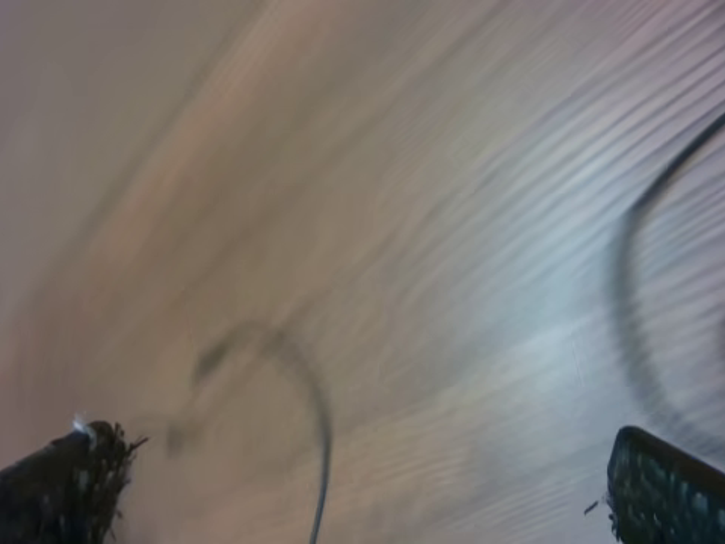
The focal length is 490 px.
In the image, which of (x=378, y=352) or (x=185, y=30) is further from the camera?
(x=185, y=30)

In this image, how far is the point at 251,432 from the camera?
0.47 meters

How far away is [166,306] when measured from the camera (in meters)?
0.53

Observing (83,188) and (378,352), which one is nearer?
(378,352)

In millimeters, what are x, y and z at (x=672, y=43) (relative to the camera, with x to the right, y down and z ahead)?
(178, -131, 273)

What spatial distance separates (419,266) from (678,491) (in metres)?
0.29

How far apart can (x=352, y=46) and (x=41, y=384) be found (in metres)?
0.63

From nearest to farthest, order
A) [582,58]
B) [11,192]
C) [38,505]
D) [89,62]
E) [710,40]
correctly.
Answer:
[38,505], [710,40], [582,58], [89,62], [11,192]

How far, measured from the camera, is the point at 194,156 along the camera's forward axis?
50.0cm

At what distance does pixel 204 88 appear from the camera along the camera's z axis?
489mm

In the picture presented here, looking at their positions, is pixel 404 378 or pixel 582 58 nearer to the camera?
pixel 582 58

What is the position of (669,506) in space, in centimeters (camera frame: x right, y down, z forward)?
(4.9, 3.8, 7.7)

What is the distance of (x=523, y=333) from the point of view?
12.74 inches

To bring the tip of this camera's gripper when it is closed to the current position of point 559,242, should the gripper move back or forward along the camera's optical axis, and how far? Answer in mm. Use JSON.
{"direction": "forward", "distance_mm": 215}

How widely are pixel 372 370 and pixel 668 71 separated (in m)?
0.28

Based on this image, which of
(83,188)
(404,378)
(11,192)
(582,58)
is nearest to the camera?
(582,58)

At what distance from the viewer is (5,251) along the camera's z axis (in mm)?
601

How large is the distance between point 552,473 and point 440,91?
10.74 inches

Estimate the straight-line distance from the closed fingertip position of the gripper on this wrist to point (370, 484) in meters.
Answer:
0.33

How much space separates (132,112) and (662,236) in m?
0.48

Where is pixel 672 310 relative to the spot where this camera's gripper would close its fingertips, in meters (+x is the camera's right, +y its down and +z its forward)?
(0.177, -0.012, 0.181)

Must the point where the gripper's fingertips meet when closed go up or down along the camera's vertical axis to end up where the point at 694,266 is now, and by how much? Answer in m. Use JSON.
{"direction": "up", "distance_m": 0.037}

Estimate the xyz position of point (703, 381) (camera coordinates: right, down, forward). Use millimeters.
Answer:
(192, 62, 269)

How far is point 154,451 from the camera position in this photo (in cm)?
55.0

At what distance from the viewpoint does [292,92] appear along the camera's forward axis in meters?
0.43

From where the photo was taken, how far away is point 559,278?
1.017ft

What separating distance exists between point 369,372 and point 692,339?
0.22 meters
